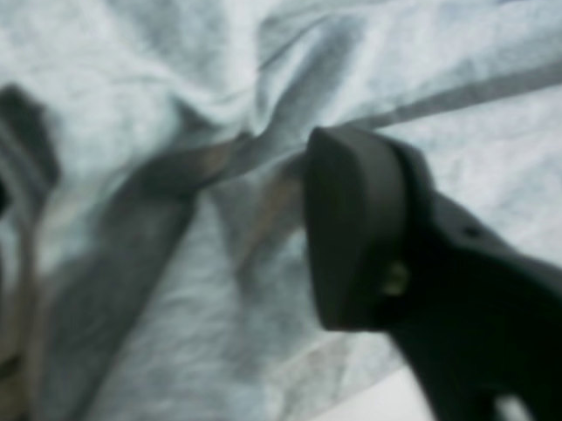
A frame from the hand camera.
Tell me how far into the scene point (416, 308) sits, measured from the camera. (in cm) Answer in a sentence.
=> That's 8.6 centimetres.
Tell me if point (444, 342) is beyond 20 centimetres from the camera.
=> No
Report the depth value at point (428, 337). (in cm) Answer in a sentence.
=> I'd say 8.4 centimetres.
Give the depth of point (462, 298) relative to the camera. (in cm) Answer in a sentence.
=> It's 7.8 centimetres away.
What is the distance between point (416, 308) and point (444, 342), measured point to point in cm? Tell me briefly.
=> 0.7 centimetres
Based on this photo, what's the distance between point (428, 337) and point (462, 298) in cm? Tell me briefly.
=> Somewhere around 1.1 centimetres.
